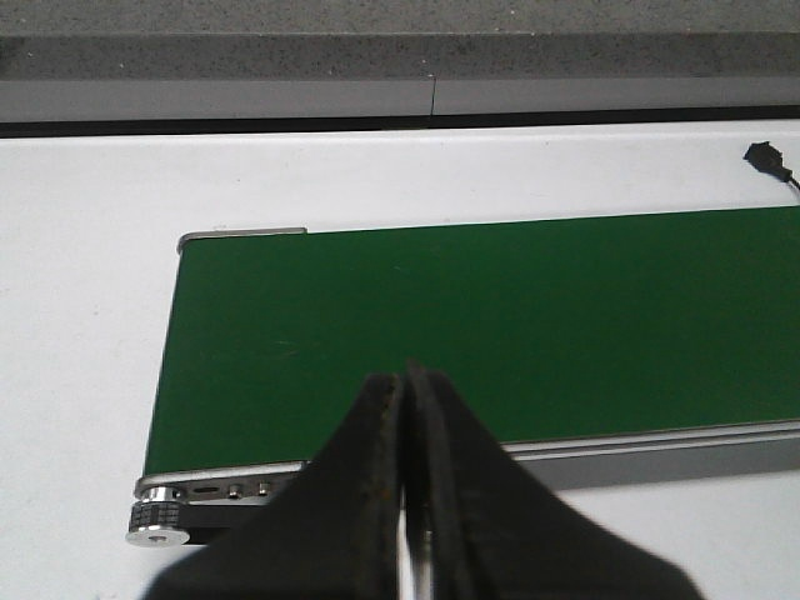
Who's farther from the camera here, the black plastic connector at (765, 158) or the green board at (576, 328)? black plastic connector
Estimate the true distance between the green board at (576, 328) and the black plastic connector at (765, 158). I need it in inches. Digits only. 12.3
